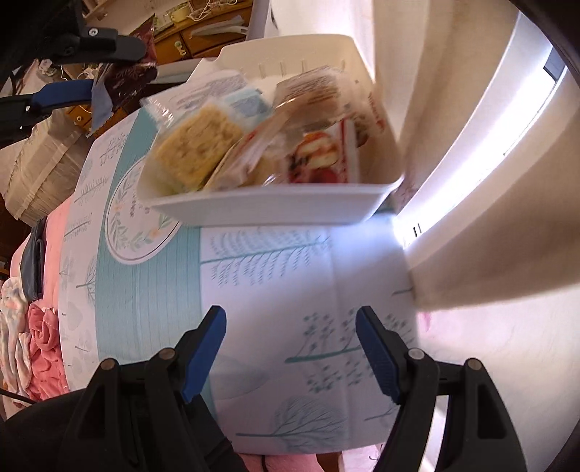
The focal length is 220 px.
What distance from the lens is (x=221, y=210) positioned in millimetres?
188

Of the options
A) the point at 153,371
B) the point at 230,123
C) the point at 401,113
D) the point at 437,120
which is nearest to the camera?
the point at 153,371

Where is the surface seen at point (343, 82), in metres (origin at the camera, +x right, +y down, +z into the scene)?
(0.056, -0.177, 0.181)

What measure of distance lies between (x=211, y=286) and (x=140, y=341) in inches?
5.36

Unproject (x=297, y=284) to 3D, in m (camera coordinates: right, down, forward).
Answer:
(0.007, 0.034, 0.218)

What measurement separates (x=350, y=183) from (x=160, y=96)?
0.233m

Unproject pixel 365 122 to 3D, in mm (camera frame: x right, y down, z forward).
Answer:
(76, -128, 187)

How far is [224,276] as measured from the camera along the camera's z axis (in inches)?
9.04

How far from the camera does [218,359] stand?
20.7cm

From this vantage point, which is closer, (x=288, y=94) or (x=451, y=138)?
(x=451, y=138)

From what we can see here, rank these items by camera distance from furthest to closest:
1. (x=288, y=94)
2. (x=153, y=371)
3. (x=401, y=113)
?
(x=288, y=94) > (x=401, y=113) > (x=153, y=371)

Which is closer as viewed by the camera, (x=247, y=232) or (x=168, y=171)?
(x=168, y=171)

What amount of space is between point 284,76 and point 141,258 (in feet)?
1.232

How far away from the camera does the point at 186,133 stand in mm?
160

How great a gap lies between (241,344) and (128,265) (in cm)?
19.9

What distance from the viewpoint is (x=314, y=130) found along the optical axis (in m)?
0.220

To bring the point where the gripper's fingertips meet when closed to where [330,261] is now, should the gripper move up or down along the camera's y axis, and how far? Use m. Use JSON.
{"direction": "up", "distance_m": 0.025}

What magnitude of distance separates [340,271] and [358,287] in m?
0.024

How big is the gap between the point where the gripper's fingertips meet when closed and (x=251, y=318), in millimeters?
100

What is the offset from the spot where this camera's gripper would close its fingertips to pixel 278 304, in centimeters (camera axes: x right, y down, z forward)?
(-1.3, 1.7, 8.6)

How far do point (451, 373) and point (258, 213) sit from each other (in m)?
0.184

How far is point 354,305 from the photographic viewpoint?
0.673 ft

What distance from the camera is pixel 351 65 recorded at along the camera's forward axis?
262mm

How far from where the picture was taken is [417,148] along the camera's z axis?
14.2cm

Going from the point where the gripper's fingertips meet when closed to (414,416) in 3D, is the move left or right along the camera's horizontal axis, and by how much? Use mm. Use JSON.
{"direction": "right", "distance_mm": 35}

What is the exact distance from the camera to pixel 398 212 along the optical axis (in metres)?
0.217

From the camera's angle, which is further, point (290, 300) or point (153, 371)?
point (290, 300)
